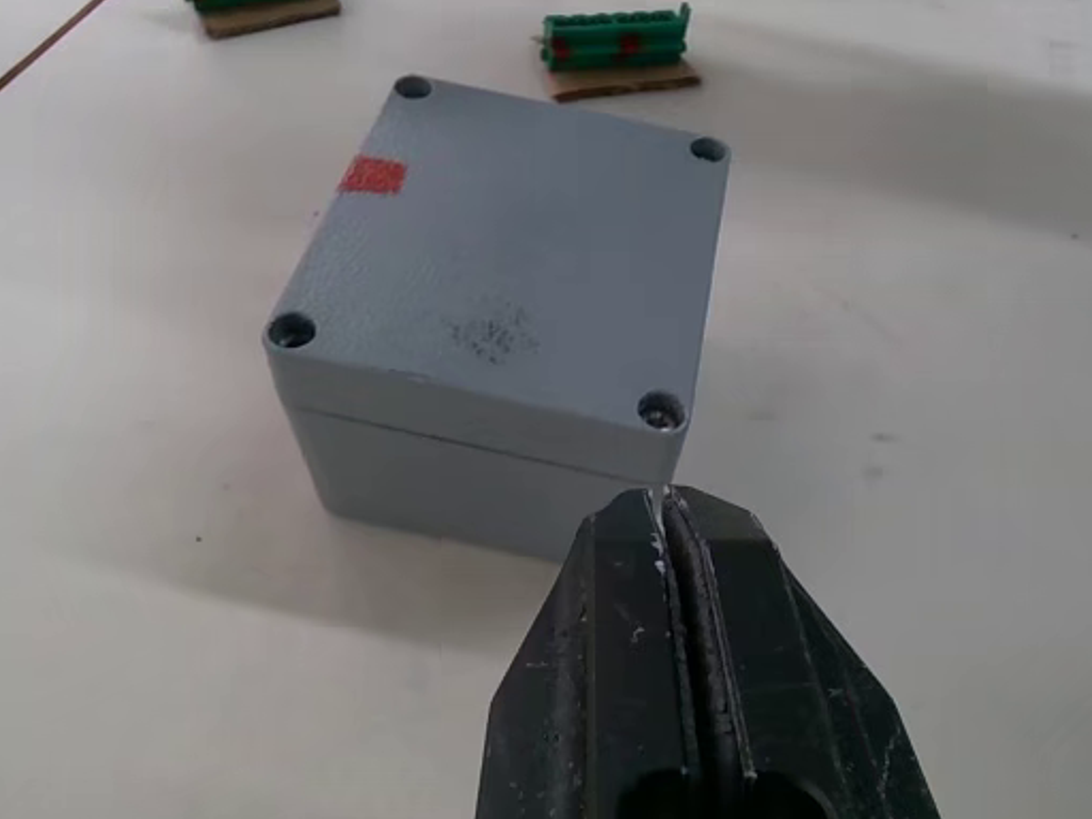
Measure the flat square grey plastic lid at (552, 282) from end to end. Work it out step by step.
Actual size: about 7.1 cm
Endpoints: (316, 233), (704, 314)
Size in the image = sqrt((704 - 316)^2 + (314 - 233)^2) = 396 px
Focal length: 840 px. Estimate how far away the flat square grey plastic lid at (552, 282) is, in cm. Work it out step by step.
Distance from the camera = focal length * actual size / size in the image = 840 * 7.1 / 396 = 15.1 cm
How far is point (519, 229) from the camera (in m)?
0.156
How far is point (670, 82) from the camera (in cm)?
27.6
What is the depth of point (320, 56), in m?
0.270
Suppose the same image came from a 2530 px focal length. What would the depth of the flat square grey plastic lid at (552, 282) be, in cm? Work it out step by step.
Distance from the camera = focal length * actual size / size in the image = 2530 * 7.1 / 396 = 45.4 cm
